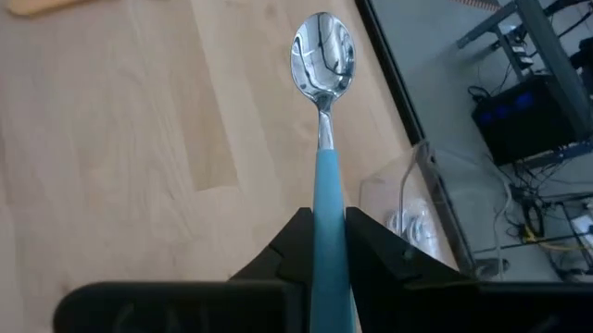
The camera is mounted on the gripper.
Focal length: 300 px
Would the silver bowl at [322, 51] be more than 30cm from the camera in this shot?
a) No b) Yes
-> a
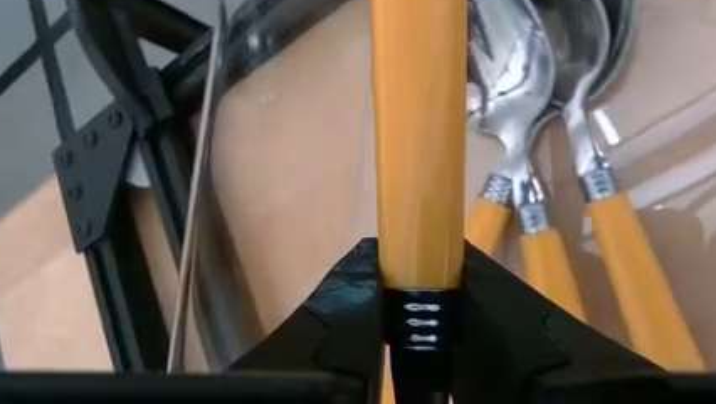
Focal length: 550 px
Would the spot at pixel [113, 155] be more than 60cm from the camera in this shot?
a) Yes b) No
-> b
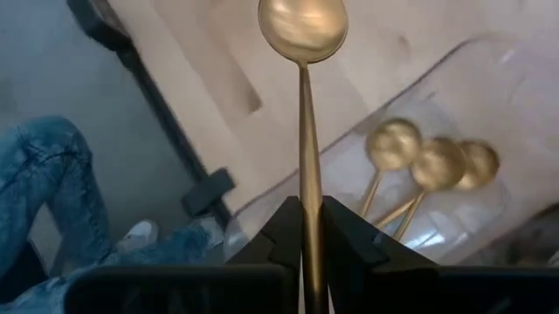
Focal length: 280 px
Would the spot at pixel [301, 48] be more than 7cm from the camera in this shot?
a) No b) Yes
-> b
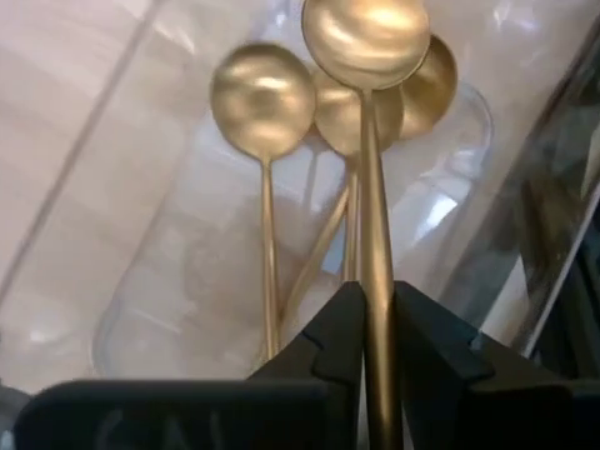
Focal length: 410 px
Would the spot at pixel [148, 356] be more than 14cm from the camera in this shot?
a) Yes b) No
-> a
